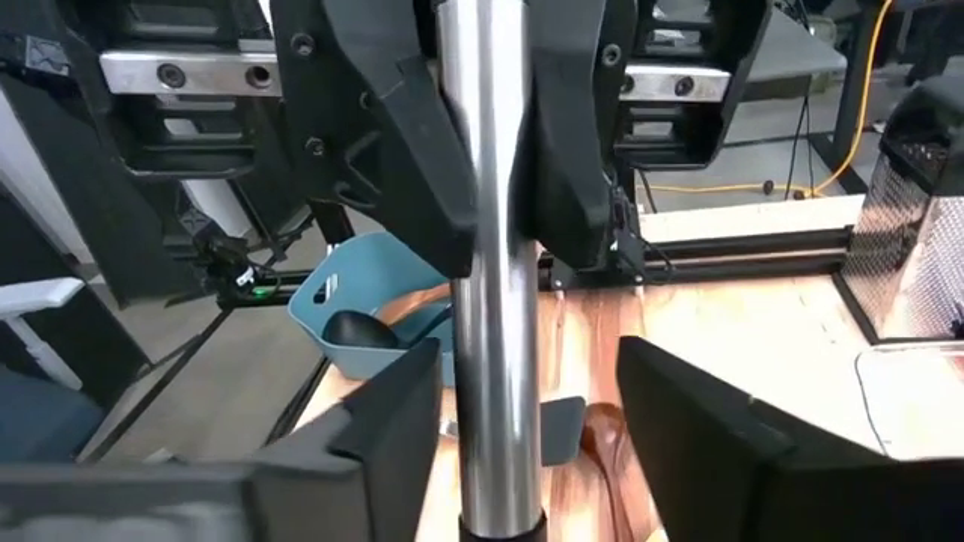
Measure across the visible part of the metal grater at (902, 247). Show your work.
Real span ≈ 23.6 cm
Endpoints: (902, 104), (902, 337)
Span in pixels = 337 - 104 = 233 px
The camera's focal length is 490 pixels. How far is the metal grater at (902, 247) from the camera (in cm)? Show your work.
Depth = focal length * real span / span in pixels = 490 * 23.6 / 233 = 49.6 cm
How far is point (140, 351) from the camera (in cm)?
220.0
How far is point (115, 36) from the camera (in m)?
0.121
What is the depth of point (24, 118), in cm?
215.8
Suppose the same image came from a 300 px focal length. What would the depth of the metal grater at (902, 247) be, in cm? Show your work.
Depth = focal length * real span / span in pixels = 300 * 23.6 / 233 = 30.4 cm
